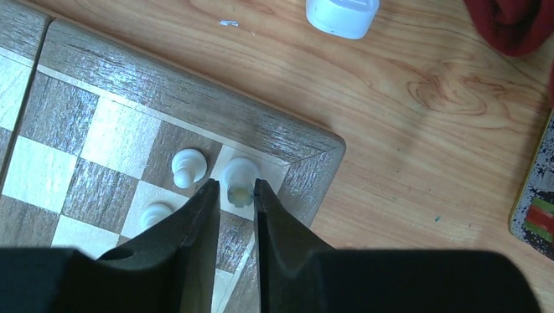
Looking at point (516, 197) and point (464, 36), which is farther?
point (516, 197)

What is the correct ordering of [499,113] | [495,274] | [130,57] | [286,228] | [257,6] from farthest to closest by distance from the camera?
[499,113], [257,6], [130,57], [286,228], [495,274]

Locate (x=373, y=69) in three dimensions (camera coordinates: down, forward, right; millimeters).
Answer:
(-45, 188, 49)

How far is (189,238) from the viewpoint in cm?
8.3

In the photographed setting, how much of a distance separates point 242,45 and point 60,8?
90 millimetres

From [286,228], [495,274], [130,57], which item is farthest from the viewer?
[130,57]

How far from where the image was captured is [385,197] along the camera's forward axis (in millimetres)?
207

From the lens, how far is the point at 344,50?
18.4 centimetres

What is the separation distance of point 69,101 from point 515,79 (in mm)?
223

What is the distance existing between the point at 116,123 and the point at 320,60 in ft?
0.34

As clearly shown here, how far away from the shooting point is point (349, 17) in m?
0.15

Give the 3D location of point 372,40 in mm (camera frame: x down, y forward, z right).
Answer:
(-59, 184, 48)

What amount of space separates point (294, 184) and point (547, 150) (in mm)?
140

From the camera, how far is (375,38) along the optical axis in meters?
0.18

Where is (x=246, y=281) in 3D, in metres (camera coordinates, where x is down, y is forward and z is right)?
(0.063, 0.185, -0.016)

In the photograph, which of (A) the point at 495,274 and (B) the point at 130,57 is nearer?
(A) the point at 495,274

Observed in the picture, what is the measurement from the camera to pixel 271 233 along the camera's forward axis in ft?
0.29

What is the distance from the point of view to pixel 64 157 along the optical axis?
0.16 meters

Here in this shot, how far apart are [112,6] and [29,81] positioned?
0.05 m

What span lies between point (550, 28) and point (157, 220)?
186 mm

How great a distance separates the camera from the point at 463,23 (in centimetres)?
18.6

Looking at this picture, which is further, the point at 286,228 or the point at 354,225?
the point at 354,225

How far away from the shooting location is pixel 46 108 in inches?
5.95
